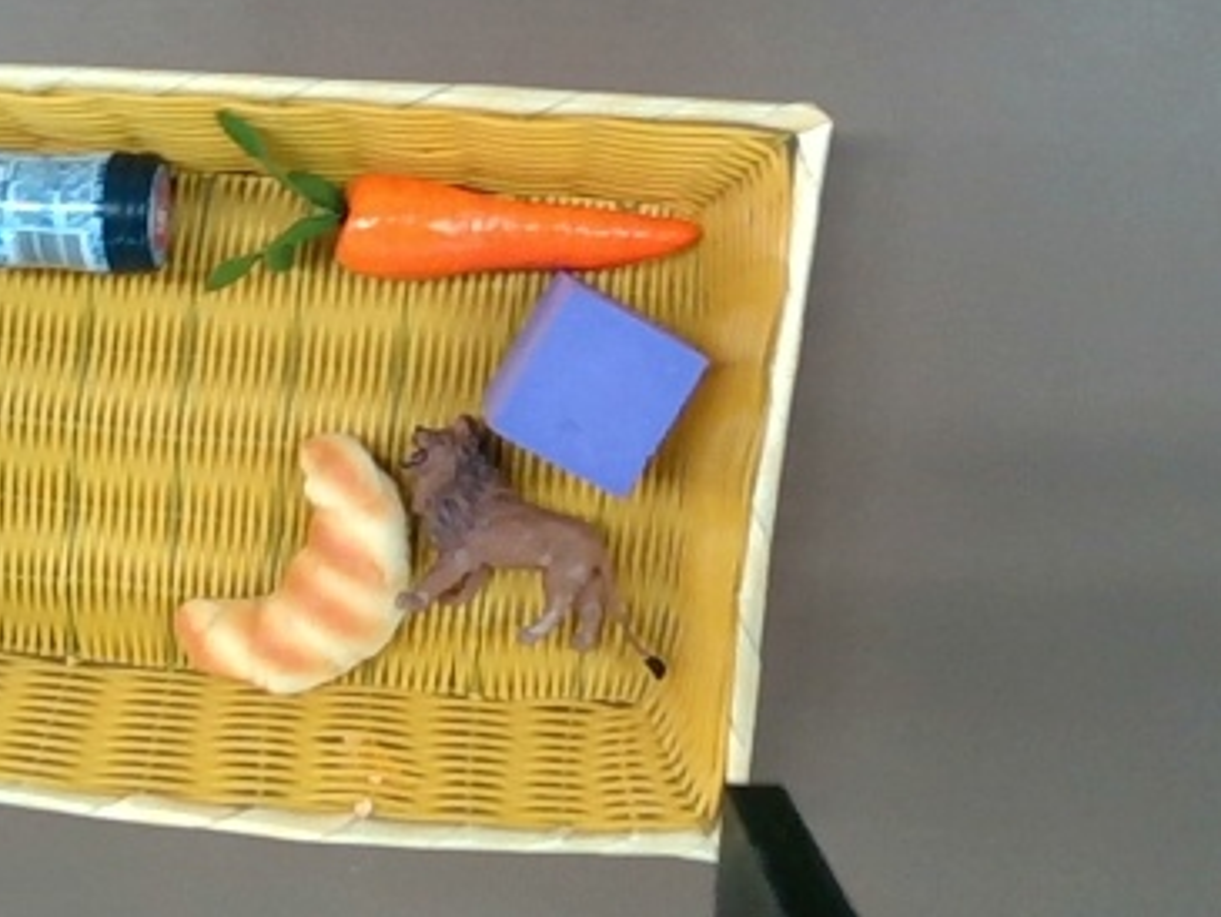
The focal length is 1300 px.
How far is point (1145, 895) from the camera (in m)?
0.562
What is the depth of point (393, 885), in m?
0.583
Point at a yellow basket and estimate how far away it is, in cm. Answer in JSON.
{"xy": [21, 460], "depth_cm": 56.0}
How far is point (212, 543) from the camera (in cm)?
56.2
